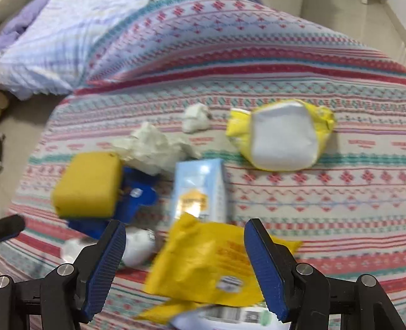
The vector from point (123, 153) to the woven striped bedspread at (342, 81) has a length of 33.3 centimeters.
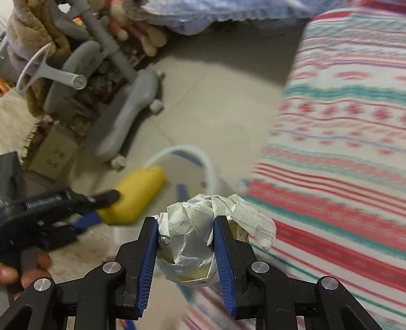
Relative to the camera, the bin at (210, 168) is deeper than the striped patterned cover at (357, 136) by 10.1 centimeters.
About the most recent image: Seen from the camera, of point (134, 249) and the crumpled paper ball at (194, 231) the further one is the crumpled paper ball at (194, 231).
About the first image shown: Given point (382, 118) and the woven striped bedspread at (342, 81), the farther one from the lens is the woven striped bedspread at (342, 81).
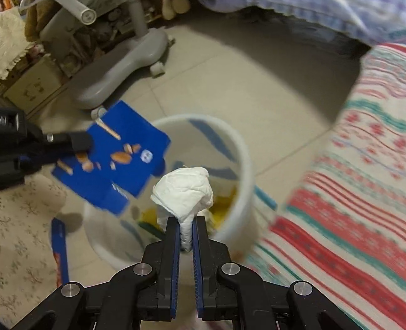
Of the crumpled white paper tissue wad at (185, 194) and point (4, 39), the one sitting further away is point (4, 39).
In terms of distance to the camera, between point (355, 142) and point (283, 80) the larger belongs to point (283, 80).
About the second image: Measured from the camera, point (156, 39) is 128.9 centimeters away.
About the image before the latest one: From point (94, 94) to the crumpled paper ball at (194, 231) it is 159.9 centimeters.
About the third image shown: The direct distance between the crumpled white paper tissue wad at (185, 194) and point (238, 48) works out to 93.9 centimeters.
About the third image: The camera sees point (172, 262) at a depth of 7.0 centimeters.
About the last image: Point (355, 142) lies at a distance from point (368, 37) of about 34.4 centimeters.
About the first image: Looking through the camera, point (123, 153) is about 23.6 centimeters away.
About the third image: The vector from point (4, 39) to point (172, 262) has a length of 118.9 centimeters.
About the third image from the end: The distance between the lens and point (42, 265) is 23.5 centimeters.
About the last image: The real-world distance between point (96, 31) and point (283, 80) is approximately 117.3 centimeters.
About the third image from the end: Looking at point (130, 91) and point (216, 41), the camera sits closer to point (216, 41).
